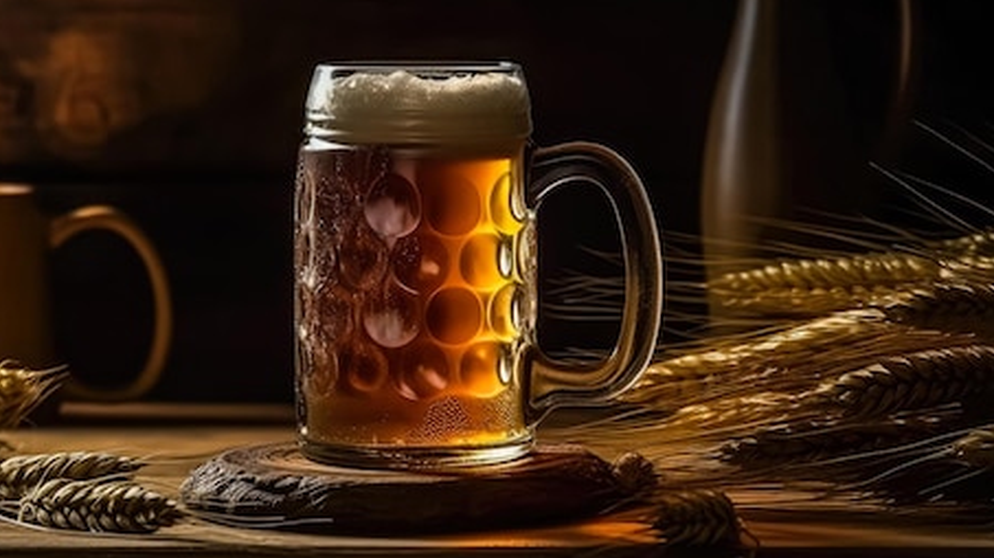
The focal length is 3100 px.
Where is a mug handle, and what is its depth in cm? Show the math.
Pixel: (635, 269)
Edge pixels: (595, 403), (606, 148)
Size in pixels = √((606 − 595)² + (403 − 148)²) = 255 px
True size ≈ 11.2 cm
Distance = focal length × true size ÷ size in pixels = 3100 × 11.2 ÷ 255 = 136.2 cm
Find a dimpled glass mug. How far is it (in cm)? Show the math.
Pixel: (444, 269)
Edge pixels: (431, 67), (453, 462)
Size in pixels = √((453 − 431)² + (462 − 67)²) = 396 px
True size ≈ 17.1 cm
Distance = focal length × true size ÷ size in pixels = 3100 × 17.1 ÷ 396 = 133.9 cm
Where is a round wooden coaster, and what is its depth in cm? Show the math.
Pixel: (400, 490)
Edge pixels: (181, 490), (624, 490)
Size in pixels = 624 − 181 = 443 px
True size ≈ 18.7 cm
Distance = focal length × true size ÷ size in pixels = 3100 × 18.7 ÷ 443 = 130.9 cm
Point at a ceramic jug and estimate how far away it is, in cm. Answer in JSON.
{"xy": [797, 71], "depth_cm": 155.7}
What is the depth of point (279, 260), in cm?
169.8
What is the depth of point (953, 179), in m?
1.662
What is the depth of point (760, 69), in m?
1.559
